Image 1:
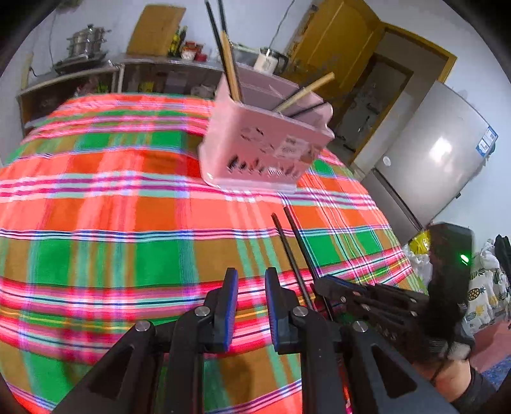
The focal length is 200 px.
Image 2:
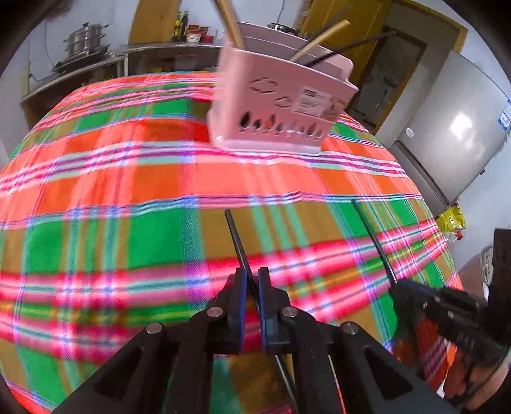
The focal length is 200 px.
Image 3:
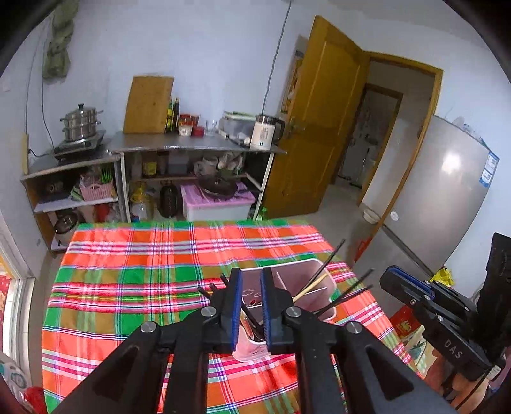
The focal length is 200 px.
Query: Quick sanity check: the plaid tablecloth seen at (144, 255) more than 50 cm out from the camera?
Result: No.
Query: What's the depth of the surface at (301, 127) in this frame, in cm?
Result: Approx. 141.4 cm.
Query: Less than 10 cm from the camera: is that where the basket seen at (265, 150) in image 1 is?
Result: No.
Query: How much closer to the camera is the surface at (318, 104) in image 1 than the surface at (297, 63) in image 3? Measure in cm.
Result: 111.4 cm.
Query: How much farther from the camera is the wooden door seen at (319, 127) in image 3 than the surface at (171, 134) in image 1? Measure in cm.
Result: 125.4 cm.
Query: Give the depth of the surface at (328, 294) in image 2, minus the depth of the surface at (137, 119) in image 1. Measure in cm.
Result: -12.5 cm.
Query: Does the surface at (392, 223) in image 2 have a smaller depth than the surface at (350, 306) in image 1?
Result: No.
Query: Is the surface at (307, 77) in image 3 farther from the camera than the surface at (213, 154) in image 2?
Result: Yes.
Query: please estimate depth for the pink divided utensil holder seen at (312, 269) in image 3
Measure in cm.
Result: Approx. 31.2 cm.
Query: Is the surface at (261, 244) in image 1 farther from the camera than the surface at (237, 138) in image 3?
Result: No.
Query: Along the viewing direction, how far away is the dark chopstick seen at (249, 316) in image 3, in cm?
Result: Approx. 21.4 cm.
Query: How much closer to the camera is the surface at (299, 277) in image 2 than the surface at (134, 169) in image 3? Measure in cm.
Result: 105.6 cm.
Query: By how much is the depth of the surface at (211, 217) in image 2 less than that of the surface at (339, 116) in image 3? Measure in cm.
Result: 138.5 cm.
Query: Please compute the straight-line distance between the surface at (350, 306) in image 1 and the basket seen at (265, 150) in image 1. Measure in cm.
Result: Approx. 19.1 cm.
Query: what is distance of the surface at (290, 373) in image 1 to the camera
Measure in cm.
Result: Approx. 13.1 cm.
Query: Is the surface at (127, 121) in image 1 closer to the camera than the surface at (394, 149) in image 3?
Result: Yes.
